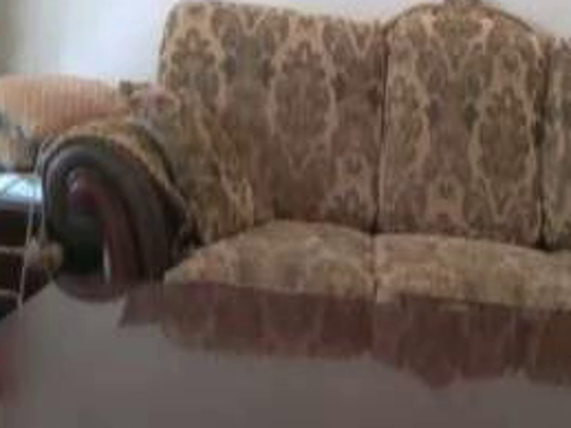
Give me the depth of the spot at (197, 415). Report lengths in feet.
3.0
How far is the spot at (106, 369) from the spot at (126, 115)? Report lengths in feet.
3.4
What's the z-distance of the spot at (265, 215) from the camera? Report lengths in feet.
7.4
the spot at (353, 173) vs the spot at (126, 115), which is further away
spot at (353, 173)
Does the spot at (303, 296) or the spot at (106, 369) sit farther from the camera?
spot at (303, 296)
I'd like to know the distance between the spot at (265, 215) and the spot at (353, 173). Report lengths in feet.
1.0
